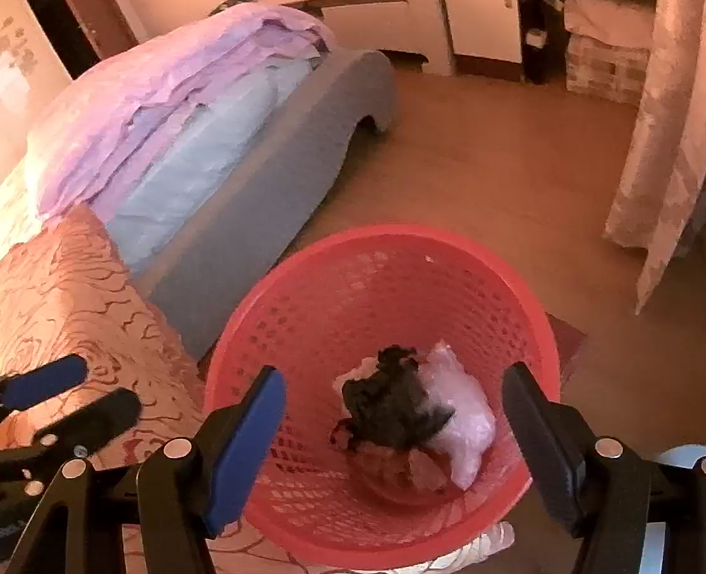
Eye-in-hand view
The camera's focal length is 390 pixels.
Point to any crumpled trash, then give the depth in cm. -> x=411, y=409, 26 cm
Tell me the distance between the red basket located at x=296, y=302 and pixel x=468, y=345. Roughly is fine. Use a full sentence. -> The vector from the red basket located at x=296, y=302 to pixel x=468, y=345 has a length of 13 cm.
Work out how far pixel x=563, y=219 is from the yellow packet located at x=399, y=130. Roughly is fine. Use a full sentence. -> This photo doesn't show any yellow packet.
